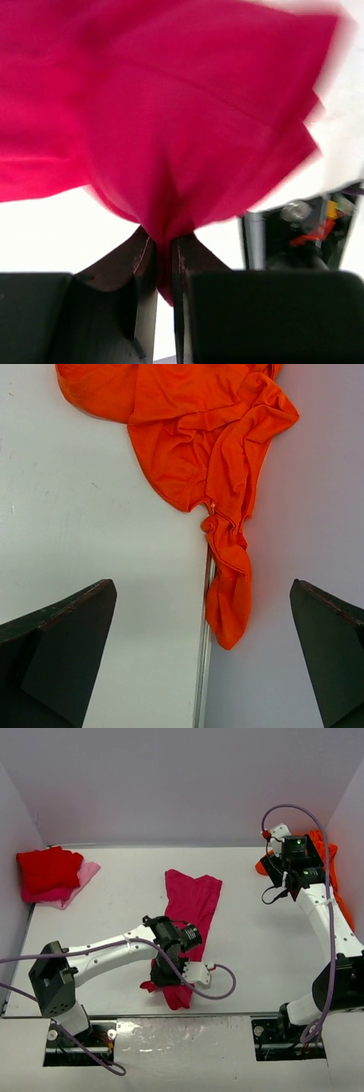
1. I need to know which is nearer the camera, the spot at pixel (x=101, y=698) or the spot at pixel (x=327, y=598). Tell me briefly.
The spot at pixel (x=327, y=598), I think.
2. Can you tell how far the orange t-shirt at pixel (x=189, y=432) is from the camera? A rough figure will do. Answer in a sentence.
I'd say 41 cm.
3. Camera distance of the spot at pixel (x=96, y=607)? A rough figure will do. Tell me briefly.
Depth: 13 cm.
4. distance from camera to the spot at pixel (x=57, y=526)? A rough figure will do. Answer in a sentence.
It's about 34 cm away.
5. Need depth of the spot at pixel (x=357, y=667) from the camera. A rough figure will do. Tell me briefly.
8 cm.
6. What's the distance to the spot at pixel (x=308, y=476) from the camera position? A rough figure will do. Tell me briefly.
About 40 cm.
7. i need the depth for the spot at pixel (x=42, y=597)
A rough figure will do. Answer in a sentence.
I'd say 33 cm.
